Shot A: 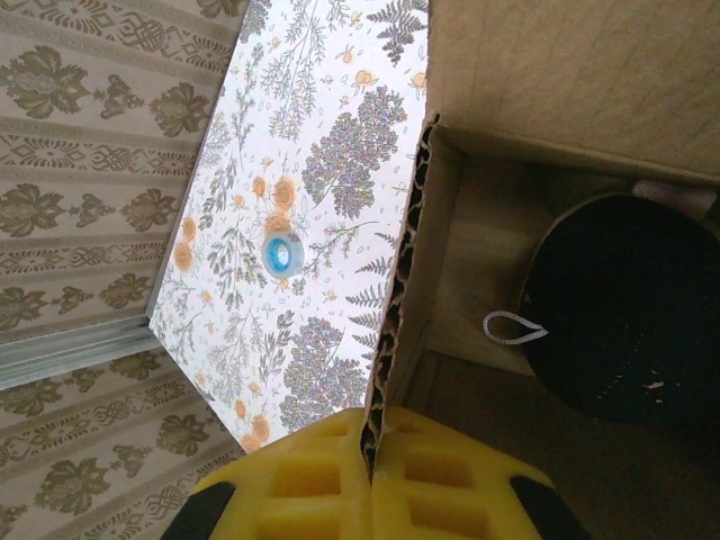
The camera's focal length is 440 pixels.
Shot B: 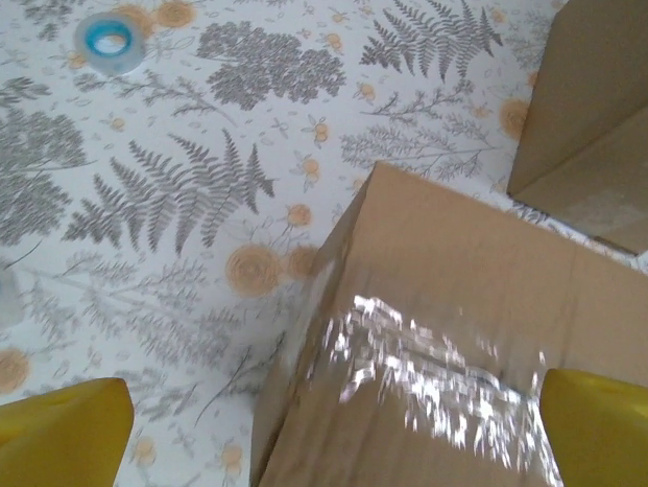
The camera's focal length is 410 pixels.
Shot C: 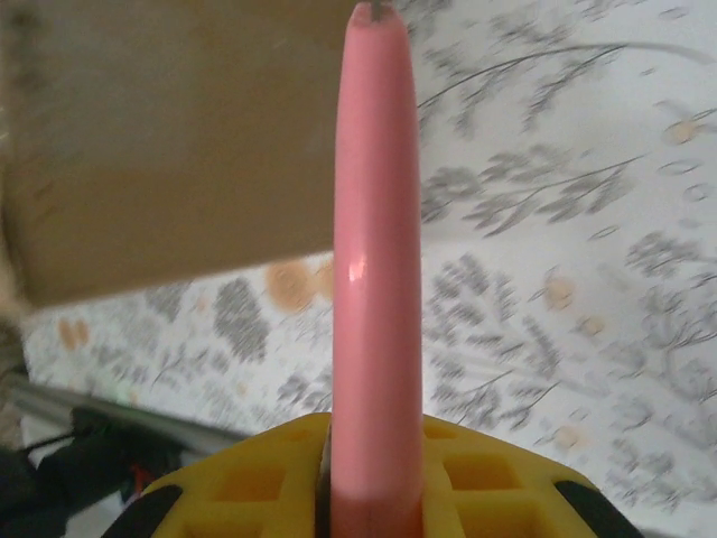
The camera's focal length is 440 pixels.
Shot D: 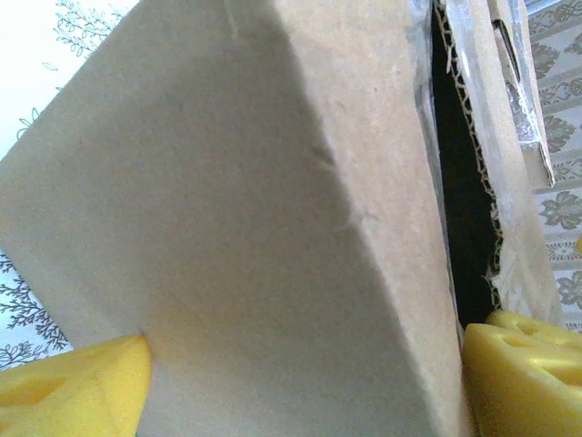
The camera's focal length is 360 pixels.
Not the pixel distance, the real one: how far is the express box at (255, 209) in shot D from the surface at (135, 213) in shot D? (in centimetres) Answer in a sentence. It's about 3.3 cm.
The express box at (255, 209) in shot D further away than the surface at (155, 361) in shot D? Nope.
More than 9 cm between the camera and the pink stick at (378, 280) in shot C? Nope.
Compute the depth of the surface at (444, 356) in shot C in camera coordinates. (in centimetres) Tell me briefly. Depth: 22.8 cm.
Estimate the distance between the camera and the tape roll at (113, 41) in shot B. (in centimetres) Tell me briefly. Depth: 33.4 cm.
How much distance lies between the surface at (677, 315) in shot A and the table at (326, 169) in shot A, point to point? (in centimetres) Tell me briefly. About 32.4 cm, straight-line.
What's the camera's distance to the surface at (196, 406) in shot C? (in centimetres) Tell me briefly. 36.7 cm.
